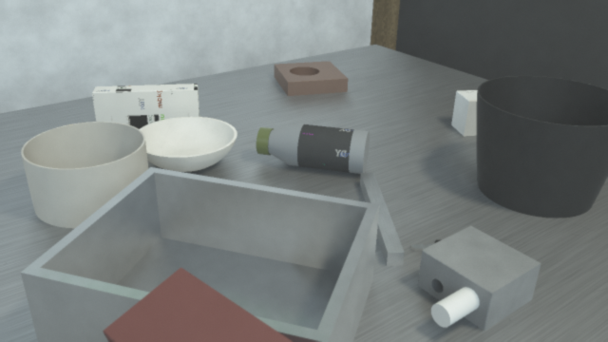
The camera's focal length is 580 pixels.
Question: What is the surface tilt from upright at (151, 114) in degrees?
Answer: 0

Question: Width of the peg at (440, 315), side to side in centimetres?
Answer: 1.7

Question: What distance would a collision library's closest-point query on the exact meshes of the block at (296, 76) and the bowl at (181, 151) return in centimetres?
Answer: 19.1

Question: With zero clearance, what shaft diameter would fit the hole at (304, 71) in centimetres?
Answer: 4.6

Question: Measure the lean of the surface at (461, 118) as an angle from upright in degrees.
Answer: 1

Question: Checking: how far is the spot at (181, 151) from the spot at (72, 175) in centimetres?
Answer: 17.5

